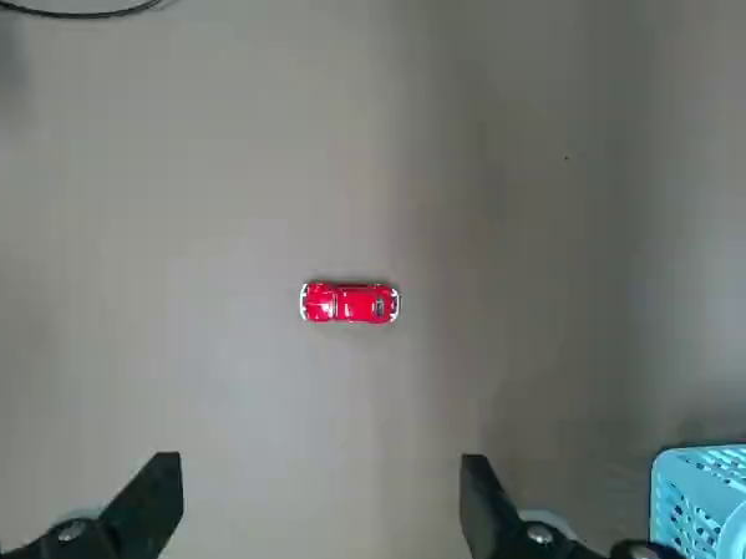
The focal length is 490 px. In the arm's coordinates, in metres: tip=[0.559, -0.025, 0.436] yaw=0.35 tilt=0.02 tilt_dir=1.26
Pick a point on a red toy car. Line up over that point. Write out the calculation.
Red toy car: at (326, 301)
Going straight down, the gripper lands at: (344, 310)
Error right in the image ≈ -0.020 m
Error up in the image ≈ 0.009 m
Image right, in the arm's axes = (cos(yaw), sin(yaw)) = (cos(0.35), sin(0.35)) = (0.939, 0.343)
Image up, in the arm's axes = (-sin(yaw), cos(yaw)) = (-0.343, 0.939)
Move = error right * image right + error up * image up = -0.020 * (0.939, 0.343) + 0.009 * (-0.343, 0.939) = (-0.022, 0.002) m
New position = tip + move = (0.559, -0.025) + (-0.022, 0.002) = (0.537, -0.023) m
Length of the move = sqrt((-0.022)^2 + 0.002^2) = 0.022 m
Lined up already (within 0.02 m)? 0.022 >= 0.02, so no
